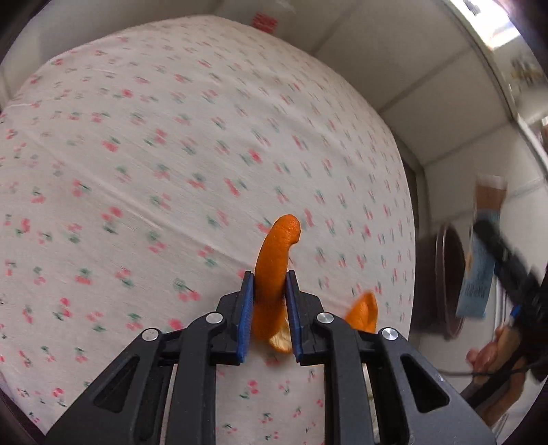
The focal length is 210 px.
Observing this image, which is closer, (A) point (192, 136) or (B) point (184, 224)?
(B) point (184, 224)

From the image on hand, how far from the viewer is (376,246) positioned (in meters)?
0.236

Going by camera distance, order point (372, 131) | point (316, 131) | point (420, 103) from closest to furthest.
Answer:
point (316, 131), point (372, 131), point (420, 103)

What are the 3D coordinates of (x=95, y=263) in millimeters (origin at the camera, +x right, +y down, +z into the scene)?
(-122, 25, 108)

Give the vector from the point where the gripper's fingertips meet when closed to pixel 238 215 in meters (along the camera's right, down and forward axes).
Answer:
(-0.025, -0.044, 0.038)

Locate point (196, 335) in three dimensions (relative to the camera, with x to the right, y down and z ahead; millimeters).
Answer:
(-26, 38, 64)

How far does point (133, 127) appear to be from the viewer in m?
0.143

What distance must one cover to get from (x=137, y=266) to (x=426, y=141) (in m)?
1.185

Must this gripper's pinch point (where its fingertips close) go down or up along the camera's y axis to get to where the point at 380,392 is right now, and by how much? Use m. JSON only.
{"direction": "down", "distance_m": 0.021}

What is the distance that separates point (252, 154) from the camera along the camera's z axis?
0.625ft

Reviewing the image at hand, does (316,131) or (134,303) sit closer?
(134,303)

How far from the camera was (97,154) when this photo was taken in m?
0.123

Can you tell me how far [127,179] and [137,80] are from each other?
0.419ft

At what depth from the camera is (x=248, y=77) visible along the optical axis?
0.222 m

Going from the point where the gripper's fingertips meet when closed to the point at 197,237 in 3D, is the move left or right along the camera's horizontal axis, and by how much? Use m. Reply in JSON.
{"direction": "left", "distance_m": 0.053}

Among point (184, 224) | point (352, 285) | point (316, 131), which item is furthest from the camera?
point (316, 131)

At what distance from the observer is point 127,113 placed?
0.142 m

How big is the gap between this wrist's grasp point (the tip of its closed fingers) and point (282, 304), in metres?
0.019

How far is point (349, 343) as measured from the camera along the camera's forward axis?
0.060m

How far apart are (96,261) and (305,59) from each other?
44.7 centimetres

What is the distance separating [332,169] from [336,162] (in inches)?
0.64

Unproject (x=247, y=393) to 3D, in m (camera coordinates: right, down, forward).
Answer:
(-0.018, 0.132, 0.128)

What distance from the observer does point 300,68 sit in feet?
0.930

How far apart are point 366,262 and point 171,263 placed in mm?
200

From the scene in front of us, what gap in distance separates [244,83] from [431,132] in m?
0.995

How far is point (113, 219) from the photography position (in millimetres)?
122

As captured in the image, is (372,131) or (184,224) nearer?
(184,224)
